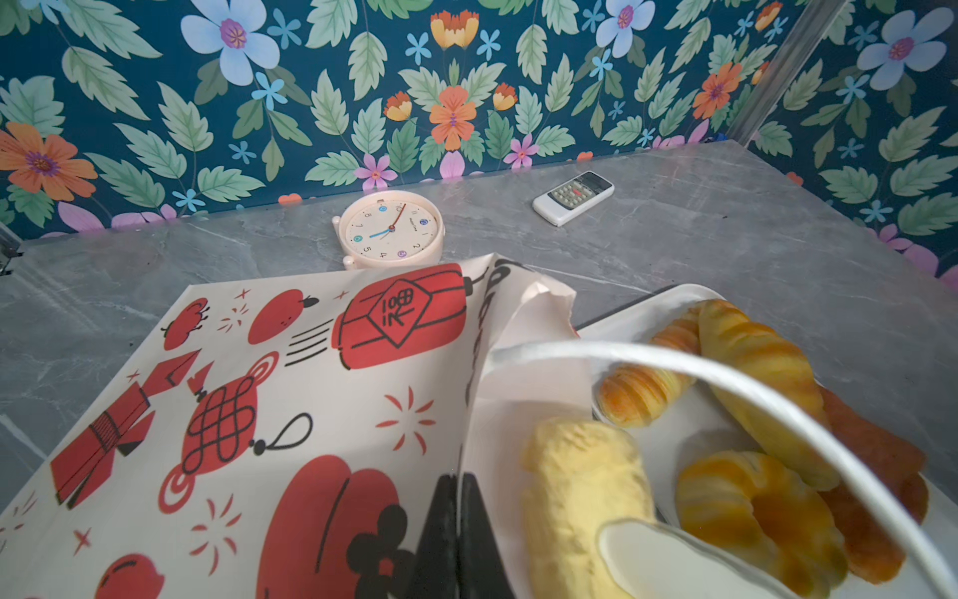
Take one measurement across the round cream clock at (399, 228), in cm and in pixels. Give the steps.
Real size ≈ 12.5 cm
Edges: (336, 231), (443, 226)
Size in the image = sqrt((443 - 336)^2 + (231 - 226)^2) = 107 px
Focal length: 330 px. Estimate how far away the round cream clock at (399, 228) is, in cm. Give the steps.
Depth = focal length * real size / size in the image = 330 * 12.5 / 107 = 38.6 cm
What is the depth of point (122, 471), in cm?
16.9
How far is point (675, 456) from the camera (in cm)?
28.7
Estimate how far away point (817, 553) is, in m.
0.212
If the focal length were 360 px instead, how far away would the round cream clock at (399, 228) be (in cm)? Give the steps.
Depth = focal length * real size / size in the image = 360 * 12.5 / 107 = 42.1 cm
